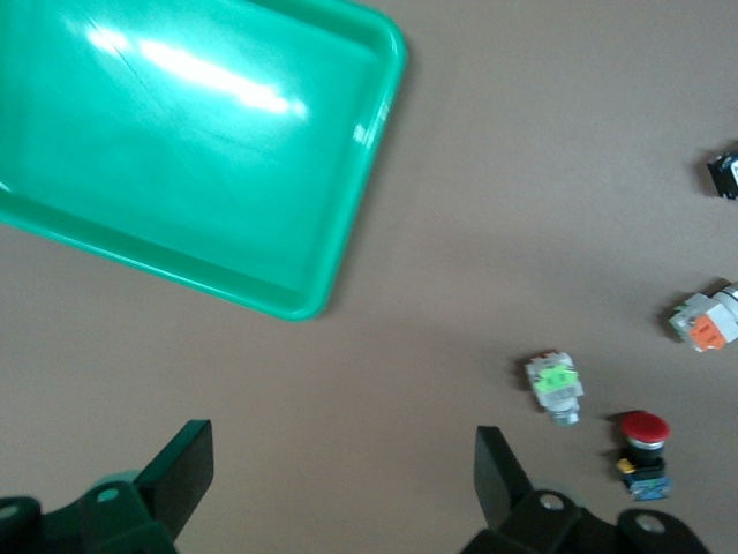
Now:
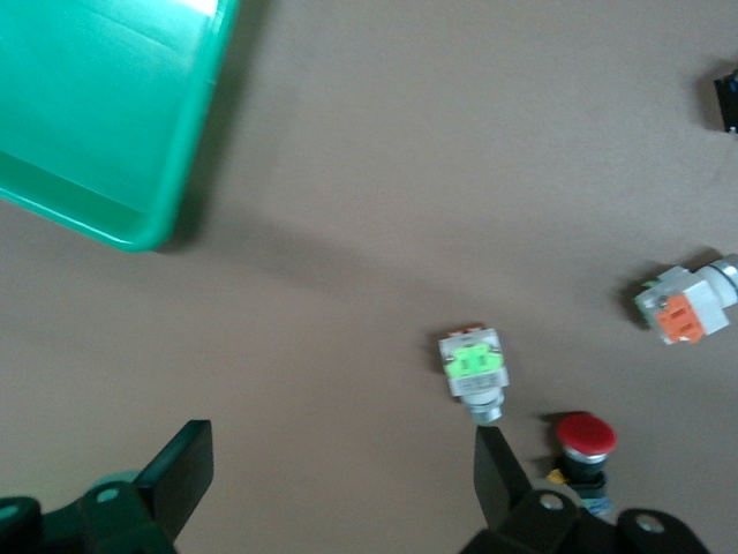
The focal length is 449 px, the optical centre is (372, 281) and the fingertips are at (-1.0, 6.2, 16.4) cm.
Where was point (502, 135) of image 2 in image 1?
[559, 213]
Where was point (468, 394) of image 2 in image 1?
[553, 404]
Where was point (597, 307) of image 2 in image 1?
[642, 329]
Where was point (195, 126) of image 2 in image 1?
[347, 226]
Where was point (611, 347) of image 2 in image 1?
[656, 358]
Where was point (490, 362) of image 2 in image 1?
[568, 378]
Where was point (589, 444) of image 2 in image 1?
[648, 435]
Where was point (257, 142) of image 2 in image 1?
[383, 230]
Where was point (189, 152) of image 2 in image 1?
[342, 246]
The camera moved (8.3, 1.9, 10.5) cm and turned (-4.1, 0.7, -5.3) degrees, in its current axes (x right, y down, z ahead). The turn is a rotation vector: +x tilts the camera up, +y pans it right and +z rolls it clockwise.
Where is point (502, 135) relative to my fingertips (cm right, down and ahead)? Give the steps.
Match in image 1: (559, 213)
Lens distortion: small
With the camera's turn undone = (559, 213) rotated by (4.1, -0.7, 5.3) degrees = (562, 198)
Disparity in y = 198 - 135 = 63 px
Pixels from centre = 198 - 281 = -83 px
Depth = (focal length × move down - pixels from centre × move ahead) / disparity = (449 × 1.9 - (-83) × 10.5) / 63 = (853.1 - (-871.5)) / 63 = 1724.6 / 63 = 27.4 cm
Right of the camera = (x - centre x) × depth / focal length = (502 - 372) × 27.4 / 449 = 7.9 cm
Down from the camera = (y - centre y) × depth / focal length = (135 - 281) × 27.4 / 449 = -8.9 cm
Offset = (right, down, depth) - fingertips = (7.9, -8.9, 27.4) - (-1.0, 6.2, 16.4) = (8.9, -15.1, 11.0) cm
Between the fingers? no
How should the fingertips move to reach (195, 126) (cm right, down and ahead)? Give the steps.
Match in image 1: (347, 226)
Lens distortion: small
With the camera's turn undone = (347, 226) rotated by (4.1, -0.7, 5.3) degrees = (348, 191)
Disparity in x = 348 - 195 = 153 px
Pixels from centre = 348 - 372 = -24 px
Depth = (focal length × move right - pixels from centre × move ahead) / disparity = (449 × 8.3 - (-24) × 10.5) / 153 = (3726.7 - (-252)) / 153 = 3978.7 / 153 = 26.0 cm
Right of the camera ≈ -10.4 cm
Down from the camera ≈ -9.1 cm
Offset = (right, down, depth) - fingertips = (-10.4, -9.1, 26.0) - (-1.0, 6.2, 16.4) = (-9.4, -15.3, 9.6) cm
Between the fingers? no
